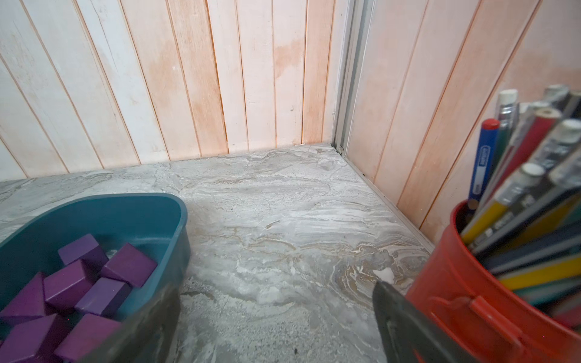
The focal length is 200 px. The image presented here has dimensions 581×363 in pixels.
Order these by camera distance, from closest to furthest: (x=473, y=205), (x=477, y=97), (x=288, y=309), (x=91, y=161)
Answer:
(x=473, y=205) → (x=288, y=309) → (x=477, y=97) → (x=91, y=161)

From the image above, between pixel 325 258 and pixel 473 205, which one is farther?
pixel 325 258

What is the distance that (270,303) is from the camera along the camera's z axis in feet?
0.678

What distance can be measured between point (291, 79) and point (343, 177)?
8.72 inches

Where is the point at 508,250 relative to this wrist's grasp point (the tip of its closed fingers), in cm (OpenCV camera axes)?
(11.1, -1.8, 0.3)

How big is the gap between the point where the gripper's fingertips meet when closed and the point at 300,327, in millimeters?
124

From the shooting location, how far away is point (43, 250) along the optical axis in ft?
0.728

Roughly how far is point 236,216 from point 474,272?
0.850 feet

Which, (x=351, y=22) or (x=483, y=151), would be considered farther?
(x=351, y=22)

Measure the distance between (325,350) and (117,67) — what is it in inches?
20.02

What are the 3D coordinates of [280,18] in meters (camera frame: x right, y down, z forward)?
(0.005, -0.277, 0.377)

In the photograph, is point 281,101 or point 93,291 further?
point 281,101

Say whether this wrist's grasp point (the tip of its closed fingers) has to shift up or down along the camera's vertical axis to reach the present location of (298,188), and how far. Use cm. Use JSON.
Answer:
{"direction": "up", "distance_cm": 3.4}

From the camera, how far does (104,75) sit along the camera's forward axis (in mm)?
374

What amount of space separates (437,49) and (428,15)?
4.7 cm

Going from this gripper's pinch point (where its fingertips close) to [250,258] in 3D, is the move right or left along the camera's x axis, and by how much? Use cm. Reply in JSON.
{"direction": "left", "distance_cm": 3.5}

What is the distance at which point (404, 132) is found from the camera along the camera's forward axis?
0.330m

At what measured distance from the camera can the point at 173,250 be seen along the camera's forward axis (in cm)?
18.3

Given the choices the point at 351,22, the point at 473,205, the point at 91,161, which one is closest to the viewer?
the point at 473,205

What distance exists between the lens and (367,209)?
31.0cm

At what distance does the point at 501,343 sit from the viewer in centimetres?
10.4

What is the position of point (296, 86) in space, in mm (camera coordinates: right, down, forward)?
(38, -185, 439)

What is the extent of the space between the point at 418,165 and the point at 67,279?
1.500ft

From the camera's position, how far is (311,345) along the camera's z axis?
0.584 feet

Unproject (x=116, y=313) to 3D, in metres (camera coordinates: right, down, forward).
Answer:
(-0.163, 0.128, 0.205)

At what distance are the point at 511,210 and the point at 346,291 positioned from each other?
162 millimetres

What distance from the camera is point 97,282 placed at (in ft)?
0.701
